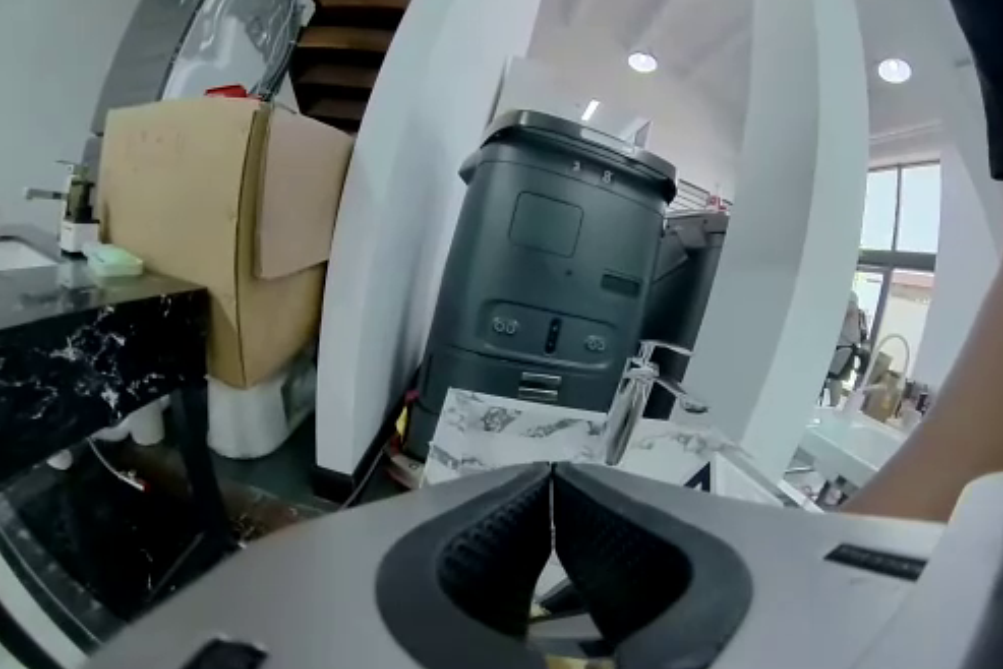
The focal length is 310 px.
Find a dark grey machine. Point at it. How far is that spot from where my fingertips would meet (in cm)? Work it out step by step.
Where the fingertips would meet: at (568, 453), depth ≈ 11.0 cm
Dark grey machine: at (562, 279), depth ≈ 70.9 cm
Forward = object depth - fingertip depth = 70.9 - 11.0 = 59.9 cm
Right of the fingertips ≈ 2.7 cm
Down from the fingertips ≈ -12.8 cm
Distance = sqrt(forward^2 + right^2 + down^2) = sqrt(59.9^2 + 2.7^2 + (-12.8)^2) = 61.3 cm
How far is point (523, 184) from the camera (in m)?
0.66
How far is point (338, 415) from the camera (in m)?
0.60
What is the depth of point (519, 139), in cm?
64.1
